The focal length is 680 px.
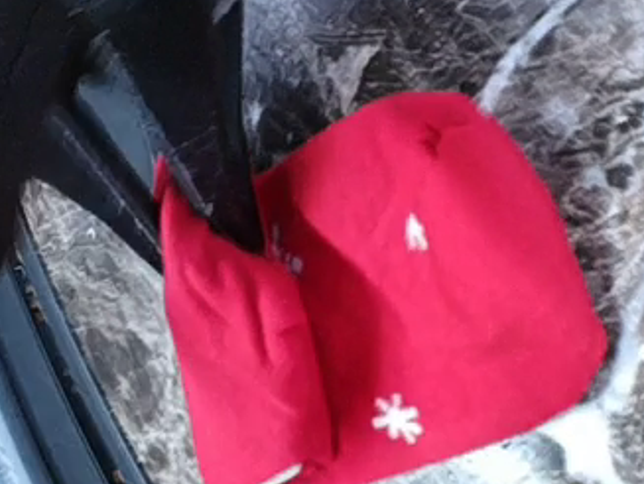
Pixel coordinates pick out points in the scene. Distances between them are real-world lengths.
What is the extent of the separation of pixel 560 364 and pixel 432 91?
0.070m

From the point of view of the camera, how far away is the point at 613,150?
0.426ft

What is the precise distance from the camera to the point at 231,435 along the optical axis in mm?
135

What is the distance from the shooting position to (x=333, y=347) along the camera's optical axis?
0.149 m

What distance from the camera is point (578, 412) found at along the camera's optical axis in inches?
5.03

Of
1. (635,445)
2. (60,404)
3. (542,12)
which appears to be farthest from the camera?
(60,404)

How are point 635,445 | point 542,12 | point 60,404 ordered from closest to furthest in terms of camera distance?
point 635,445
point 542,12
point 60,404

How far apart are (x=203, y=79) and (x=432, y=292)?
0.202ft

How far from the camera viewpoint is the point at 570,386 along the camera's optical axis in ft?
0.405

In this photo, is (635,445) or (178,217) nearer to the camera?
(635,445)

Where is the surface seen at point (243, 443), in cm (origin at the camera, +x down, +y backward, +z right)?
(4.1, -13.3, -1.7)

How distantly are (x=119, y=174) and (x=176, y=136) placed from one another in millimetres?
18

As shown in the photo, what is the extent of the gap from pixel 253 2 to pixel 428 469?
13.6cm

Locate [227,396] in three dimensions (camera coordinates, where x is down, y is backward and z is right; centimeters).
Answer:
(3.1, -13.6, -2.0)

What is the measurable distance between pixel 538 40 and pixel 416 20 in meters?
0.032

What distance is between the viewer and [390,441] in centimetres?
14.2

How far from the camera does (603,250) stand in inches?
5.07

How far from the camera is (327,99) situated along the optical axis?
170 millimetres

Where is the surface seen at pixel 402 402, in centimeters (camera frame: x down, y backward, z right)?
(3.4, -14.0, 1.7)

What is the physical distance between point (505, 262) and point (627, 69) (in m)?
0.051

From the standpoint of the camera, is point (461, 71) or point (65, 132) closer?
point (65, 132)

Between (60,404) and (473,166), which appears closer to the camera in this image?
(473,166)

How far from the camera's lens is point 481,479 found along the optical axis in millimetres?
137
